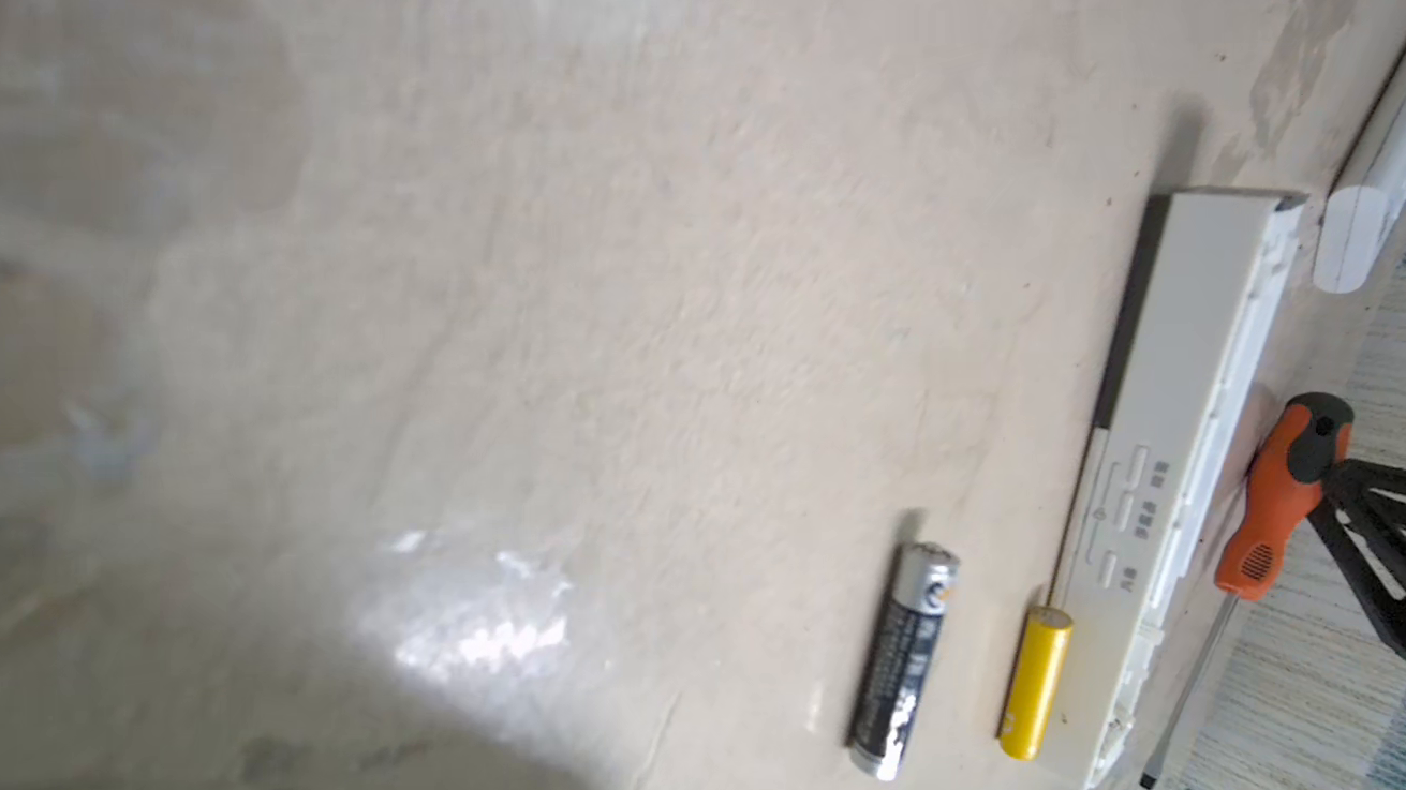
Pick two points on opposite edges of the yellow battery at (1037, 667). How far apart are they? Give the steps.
Physical size ≈ 4.4 cm
Edge pixels: (1014, 758), (1053, 609)
Size in the image = √((1053 − 1014)² + (758 − 609)²) = 154 px
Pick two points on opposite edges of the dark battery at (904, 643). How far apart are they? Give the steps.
Physical size ≈ 4.6 cm
Edge pixels: (869, 773), (932, 545)
Size in the image = √((932 − 869)² + (773 − 545)²) = 237 px
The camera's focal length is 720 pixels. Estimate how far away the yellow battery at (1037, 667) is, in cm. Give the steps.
Distance from the camera = focal length × physical size / size in the image = 720 × 4.4 / 154 = 20.6 cm
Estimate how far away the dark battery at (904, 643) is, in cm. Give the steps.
Distance from the camera = focal length × physical size / size in the image = 720 × 4.6 / 237 = 14.0 cm
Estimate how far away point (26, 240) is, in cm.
4.3
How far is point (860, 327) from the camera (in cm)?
10.3
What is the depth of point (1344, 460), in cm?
33.8
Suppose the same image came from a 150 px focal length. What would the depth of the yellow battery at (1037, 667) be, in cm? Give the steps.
Distance from the camera = focal length × physical size / size in the image = 150 × 4.4 / 154 = 4.3 cm
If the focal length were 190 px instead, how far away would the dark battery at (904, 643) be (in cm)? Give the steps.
Distance from the camera = focal length × physical size / size in the image = 190 × 4.6 / 237 = 3.7 cm
